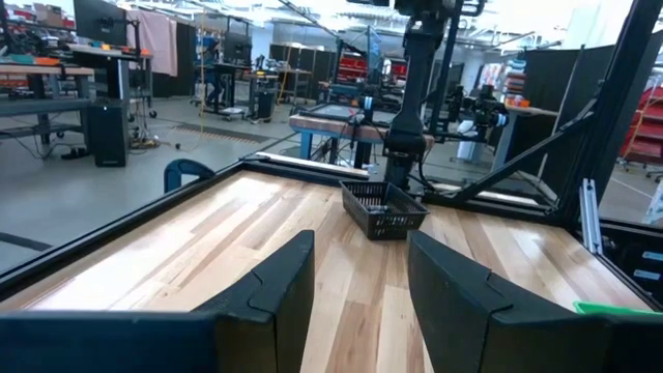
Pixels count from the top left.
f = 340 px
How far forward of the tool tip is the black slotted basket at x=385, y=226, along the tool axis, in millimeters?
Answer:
Still 394mm.
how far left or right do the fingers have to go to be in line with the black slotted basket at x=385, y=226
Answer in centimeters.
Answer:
My estimate is 7.3cm to the right.
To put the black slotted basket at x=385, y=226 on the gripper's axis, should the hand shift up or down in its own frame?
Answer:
Move the gripper down.
